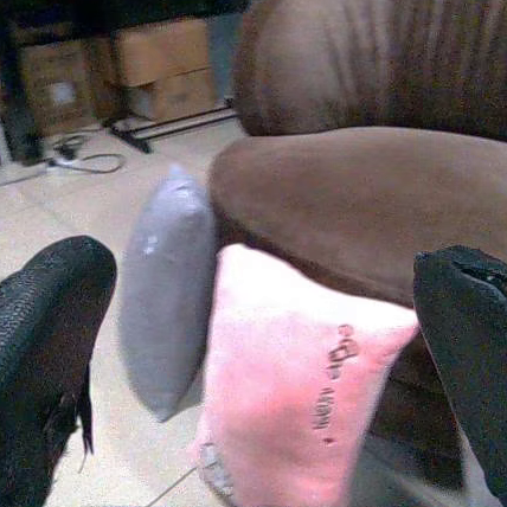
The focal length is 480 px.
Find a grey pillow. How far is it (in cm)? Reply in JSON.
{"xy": [169, 261], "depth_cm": 75.4}
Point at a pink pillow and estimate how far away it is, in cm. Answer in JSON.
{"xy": [303, 352], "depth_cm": 56.2}
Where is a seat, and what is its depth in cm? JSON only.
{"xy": [425, 79], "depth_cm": 94.8}
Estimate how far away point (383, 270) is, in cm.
59.1
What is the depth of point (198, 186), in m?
0.846
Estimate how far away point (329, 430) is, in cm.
56.3
